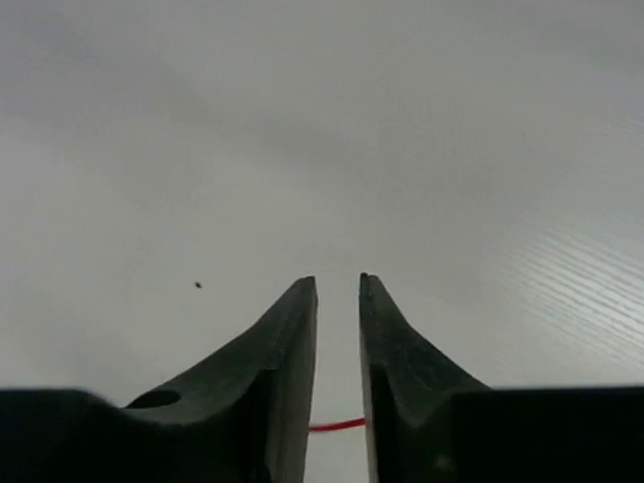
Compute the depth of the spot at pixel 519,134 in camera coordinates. 34.7 centimeters.
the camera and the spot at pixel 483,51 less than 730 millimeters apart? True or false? true
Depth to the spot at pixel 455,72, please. 36.9 centimeters from the camera.
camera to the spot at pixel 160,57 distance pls The depth is 43.3 centimeters.
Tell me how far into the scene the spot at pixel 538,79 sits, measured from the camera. 35.3 centimeters.
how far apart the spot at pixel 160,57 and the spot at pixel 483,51 My estimate is 23.7 centimeters.
